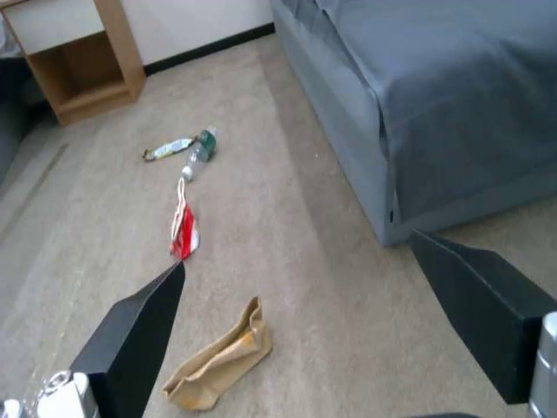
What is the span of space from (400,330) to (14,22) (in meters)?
1.673

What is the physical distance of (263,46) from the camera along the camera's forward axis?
159.4 centimetres

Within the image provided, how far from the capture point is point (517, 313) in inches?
2.91

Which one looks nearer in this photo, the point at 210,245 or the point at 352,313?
the point at 352,313

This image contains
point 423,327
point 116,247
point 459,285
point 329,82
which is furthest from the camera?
point 116,247

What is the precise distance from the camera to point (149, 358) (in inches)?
3.69

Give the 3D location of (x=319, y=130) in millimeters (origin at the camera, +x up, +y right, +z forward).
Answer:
(184, 131, 922)

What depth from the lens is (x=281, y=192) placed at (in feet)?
2.503

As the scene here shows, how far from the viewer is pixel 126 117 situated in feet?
4.349

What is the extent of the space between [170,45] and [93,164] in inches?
31.43

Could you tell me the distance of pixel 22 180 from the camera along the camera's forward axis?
3.683ft

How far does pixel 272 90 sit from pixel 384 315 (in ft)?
2.899

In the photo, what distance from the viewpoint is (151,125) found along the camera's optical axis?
1.210 metres

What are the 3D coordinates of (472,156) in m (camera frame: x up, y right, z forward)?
(0.057, 0.289, 0.424)

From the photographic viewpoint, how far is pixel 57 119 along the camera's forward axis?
4.907ft

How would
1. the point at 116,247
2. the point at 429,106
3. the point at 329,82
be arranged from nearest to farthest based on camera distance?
the point at 429,106, the point at 329,82, the point at 116,247

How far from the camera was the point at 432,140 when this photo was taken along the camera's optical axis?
0.398 metres

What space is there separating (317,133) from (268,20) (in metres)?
1.017

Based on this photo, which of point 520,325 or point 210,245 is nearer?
point 520,325

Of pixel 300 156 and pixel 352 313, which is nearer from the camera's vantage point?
pixel 352 313

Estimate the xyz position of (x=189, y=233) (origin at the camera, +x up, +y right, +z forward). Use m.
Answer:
(-0.049, -0.225, 0.712)

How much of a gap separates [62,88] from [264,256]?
1.446m

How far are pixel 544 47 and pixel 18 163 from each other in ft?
5.658
